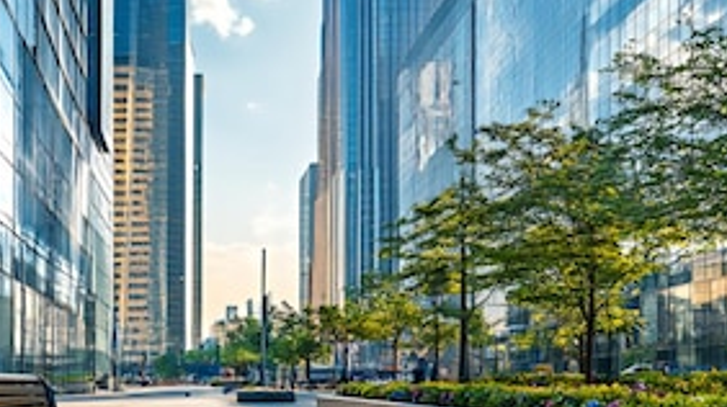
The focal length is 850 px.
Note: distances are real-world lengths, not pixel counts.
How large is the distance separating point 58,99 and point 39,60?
4.97 metres

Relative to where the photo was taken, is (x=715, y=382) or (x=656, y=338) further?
(x=656, y=338)

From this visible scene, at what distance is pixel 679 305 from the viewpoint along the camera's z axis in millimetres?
49281

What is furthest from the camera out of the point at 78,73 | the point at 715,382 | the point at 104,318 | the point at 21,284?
the point at 104,318

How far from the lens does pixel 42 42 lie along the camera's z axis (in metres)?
36.2

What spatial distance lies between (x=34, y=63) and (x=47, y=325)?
38.2ft

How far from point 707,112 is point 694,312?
3667cm

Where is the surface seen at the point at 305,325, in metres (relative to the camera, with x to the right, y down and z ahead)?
(-3.78, 7.80, 54.04)

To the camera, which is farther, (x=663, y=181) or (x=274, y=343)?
(x=274, y=343)

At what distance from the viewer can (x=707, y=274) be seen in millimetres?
46959

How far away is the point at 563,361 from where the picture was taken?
59.8 m

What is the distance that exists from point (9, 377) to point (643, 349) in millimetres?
50364

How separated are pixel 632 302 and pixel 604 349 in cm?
328

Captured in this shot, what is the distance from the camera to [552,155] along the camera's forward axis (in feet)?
62.1

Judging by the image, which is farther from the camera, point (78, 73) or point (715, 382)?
point (78, 73)

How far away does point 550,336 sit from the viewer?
93.3 feet

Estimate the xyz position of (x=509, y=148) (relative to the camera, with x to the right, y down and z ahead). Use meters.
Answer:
(2.99, -1.13, 19.38)

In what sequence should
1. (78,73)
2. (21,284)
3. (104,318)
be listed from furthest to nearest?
(104,318) > (78,73) > (21,284)

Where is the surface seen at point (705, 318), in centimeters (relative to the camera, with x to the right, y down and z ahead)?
(1693, 601, 4690)

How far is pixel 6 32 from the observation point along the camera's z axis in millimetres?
29403

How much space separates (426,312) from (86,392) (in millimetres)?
26535

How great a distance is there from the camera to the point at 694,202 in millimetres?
13038

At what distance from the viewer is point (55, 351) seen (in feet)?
128
